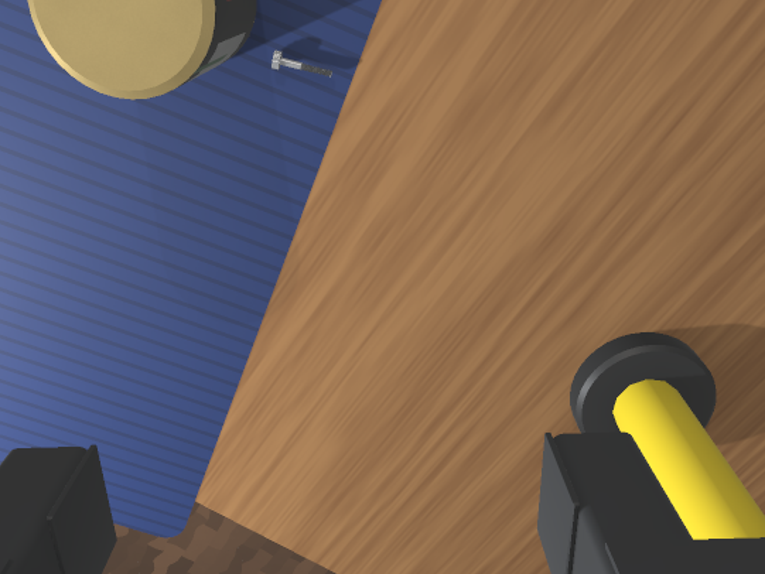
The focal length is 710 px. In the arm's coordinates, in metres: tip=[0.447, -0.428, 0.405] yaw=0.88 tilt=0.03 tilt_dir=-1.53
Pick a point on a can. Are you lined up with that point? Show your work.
Can: at (140, 20)
Spot straight below the gripper: (366, 129)
Error right in the picture ≈ -0.085 m
Error up in the picture ≈ 0.066 m
Picture right, in the arm's axes = (cos(yaw), sin(yaw)) = (cos(0.88), sin(0.88)) = (0.637, 0.771)
Picture up, in the arm's axes = (-sin(yaw), cos(yaw)) = (-0.771, 0.637)
Move = error right * picture right + error up * picture up = -0.085 * (0.637, 0.771) + 0.066 * (-0.771, 0.637) = (-0.105, -0.023) m
New position = tip + move = (0.447, -0.428) + (-0.105, -0.023) = (0.342, -0.451) m
Length of the move = sqrt((-0.105)^2 + (-0.023)^2) = 0.107 m
Lined up (within 0.02 m)? 0.107 >= 0.02, so no
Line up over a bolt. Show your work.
Bolt: at (296, 64)
Spot straight below the gripper: (366, 129)
Error right in the picture ≈ -0.037 m
Error up in the picture ≈ 0.037 m
Picture right, in the arm's axes = (cos(yaw), sin(yaw)) = (cos(0.88), sin(0.88)) = (0.637, 0.771)
Picture up, in the arm's axes = (-sin(yaw), cos(yaw)) = (-0.771, 0.637)
Move = error right * picture right + error up * picture up = -0.037 * (0.637, 0.771) + 0.037 * (-0.771, 0.637) = (-0.052, -0.005) m
New position = tip + move = (0.447, -0.428) + (-0.052, -0.005) = (0.395, -0.433) m
Length of the move = sqrt((-0.052)^2 + (-0.005)^2) = 0.052 m
Lined up before the move (within 0.02 m)? 0.052 >= 0.02, so no
